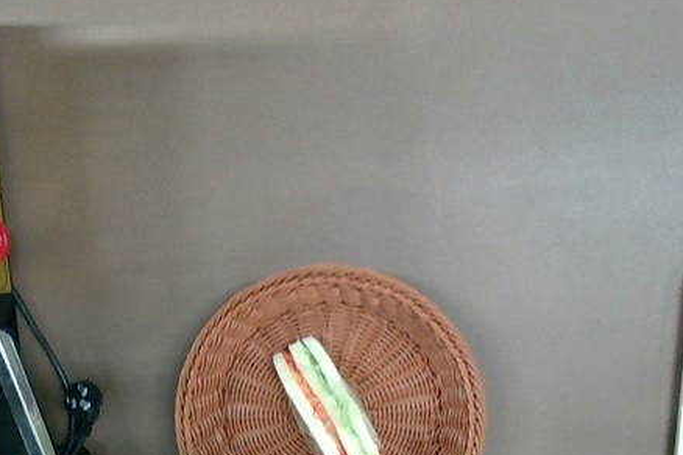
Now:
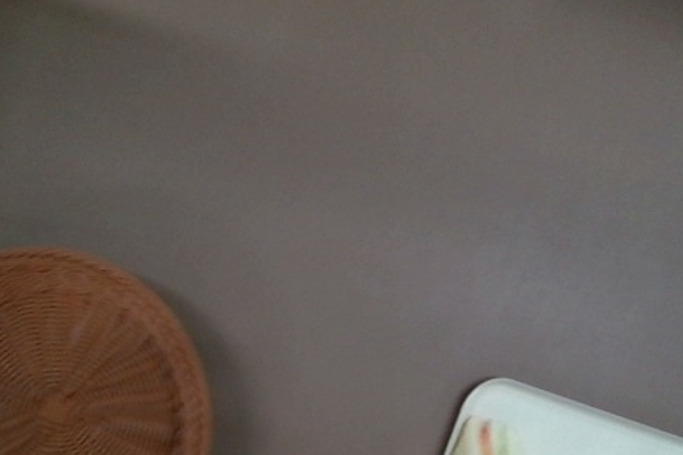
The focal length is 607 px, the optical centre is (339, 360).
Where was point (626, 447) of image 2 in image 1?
out of view
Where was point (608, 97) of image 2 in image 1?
out of view
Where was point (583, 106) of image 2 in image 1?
out of view
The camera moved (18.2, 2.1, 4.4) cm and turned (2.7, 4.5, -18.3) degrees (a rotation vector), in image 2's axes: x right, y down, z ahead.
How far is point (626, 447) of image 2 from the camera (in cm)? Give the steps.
Same point in image 1: out of view, so can't triangulate
Depth by eye ≈ 58.3 cm
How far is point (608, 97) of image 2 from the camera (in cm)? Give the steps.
Same point in image 1: out of view, so can't triangulate
Depth by eye ≈ 55.3 cm
